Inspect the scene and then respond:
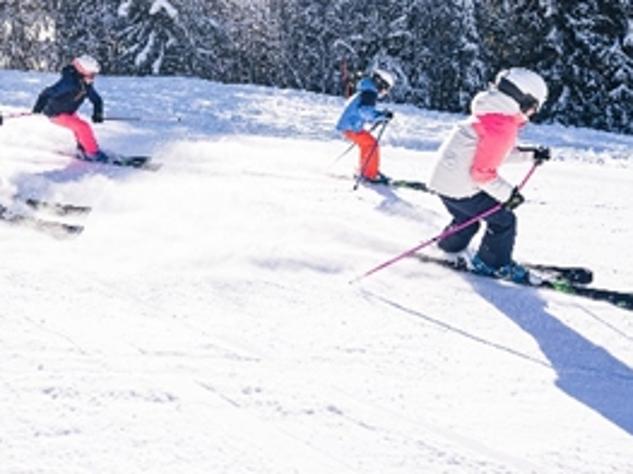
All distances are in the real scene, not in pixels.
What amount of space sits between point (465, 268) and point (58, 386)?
3.49 metres

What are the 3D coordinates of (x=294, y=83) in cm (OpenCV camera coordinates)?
(-123, -867, 3905)

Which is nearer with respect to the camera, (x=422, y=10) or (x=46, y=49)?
(x=422, y=10)

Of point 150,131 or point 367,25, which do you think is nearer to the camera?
point 150,131

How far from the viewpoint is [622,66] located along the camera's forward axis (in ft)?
91.9

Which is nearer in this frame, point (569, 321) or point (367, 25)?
point (569, 321)

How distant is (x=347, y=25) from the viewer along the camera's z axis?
37.0 metres

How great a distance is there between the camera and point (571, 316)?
527 cm

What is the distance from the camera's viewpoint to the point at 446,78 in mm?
35976

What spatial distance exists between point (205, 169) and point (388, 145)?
14.5 feet

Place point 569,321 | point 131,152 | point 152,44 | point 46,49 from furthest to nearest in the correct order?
1. point 46,49
2. point 152,44
3. point 131,152
4. point 569,321

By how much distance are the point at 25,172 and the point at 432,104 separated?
30473mm

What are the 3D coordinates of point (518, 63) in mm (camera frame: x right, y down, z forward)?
(8375, -7329, 30085)

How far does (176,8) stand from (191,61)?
2809mm

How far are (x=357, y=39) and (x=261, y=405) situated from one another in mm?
35008

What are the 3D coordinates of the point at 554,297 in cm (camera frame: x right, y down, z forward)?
(173, 41, 559)

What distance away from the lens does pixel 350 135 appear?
896 centimetres

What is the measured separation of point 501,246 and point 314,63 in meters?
34.7

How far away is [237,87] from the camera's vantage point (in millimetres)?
17093

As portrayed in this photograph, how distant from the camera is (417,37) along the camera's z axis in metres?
35.5

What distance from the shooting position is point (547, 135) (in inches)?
598

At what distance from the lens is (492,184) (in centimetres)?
569

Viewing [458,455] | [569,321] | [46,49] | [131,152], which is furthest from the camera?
[46,49]
